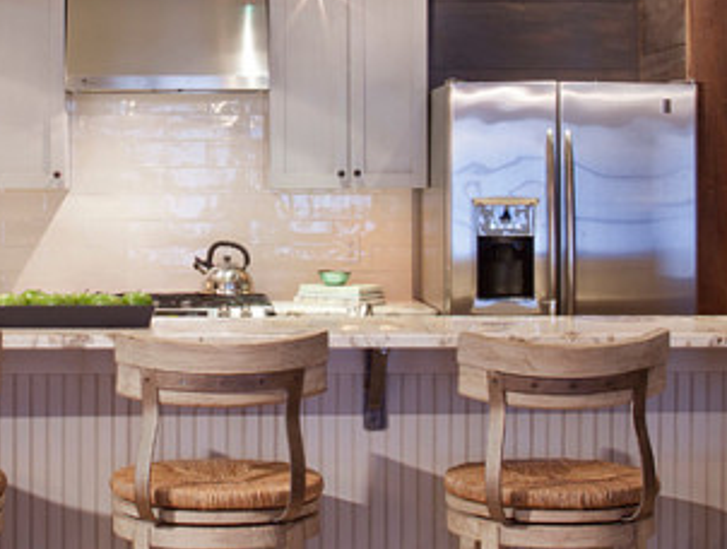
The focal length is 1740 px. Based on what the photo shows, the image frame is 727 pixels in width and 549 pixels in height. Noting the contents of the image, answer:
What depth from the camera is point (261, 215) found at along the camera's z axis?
23.3 ft

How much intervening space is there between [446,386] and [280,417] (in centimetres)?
40

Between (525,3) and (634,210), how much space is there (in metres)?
1.17

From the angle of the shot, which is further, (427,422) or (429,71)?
(429,71)

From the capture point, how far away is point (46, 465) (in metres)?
4.06

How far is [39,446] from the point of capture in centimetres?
406

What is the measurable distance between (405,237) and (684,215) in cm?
129

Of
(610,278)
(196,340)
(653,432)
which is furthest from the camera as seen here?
(610,278)

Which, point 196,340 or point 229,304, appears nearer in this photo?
point 196,340

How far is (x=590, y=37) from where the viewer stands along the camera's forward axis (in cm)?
703

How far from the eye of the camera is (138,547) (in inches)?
139

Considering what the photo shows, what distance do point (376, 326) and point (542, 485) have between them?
0.60 m

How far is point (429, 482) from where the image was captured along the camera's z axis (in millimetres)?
4128

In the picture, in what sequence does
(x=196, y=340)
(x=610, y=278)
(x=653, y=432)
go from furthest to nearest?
(x=610, y=278), (x=653, y=432), (x=196, y=340)

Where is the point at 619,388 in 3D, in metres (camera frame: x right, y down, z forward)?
(0.53, 0.24, 3.61)

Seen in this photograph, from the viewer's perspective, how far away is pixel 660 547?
4.20 m

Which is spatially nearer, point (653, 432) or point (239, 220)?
point (653, 432)

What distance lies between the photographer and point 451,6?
696cm

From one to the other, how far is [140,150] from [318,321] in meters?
3.00

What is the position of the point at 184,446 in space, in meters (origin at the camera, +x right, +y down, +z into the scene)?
(-0.42, 0.40, 4.06)

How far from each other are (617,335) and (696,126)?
2.62m

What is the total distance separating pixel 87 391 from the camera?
4.06m

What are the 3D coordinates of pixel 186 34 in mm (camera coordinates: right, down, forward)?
(-685, -927, 6742)
